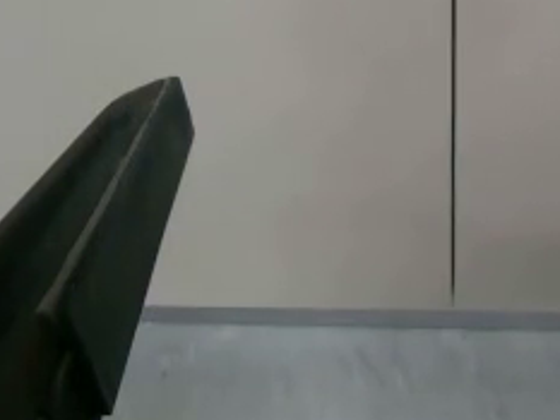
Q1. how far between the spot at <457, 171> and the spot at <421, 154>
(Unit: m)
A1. 0.027 m

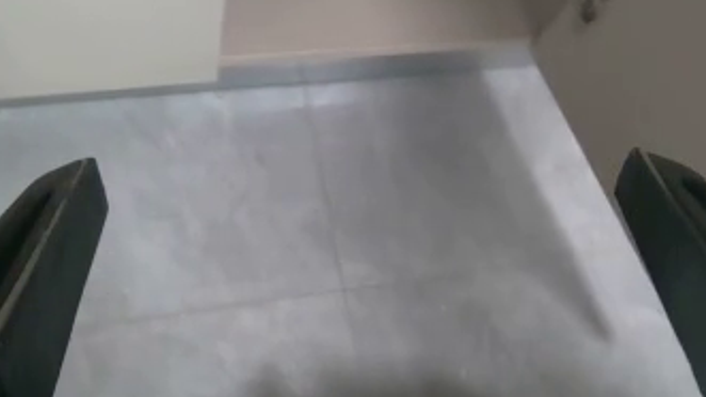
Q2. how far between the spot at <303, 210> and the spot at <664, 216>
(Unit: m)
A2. 0.685 m

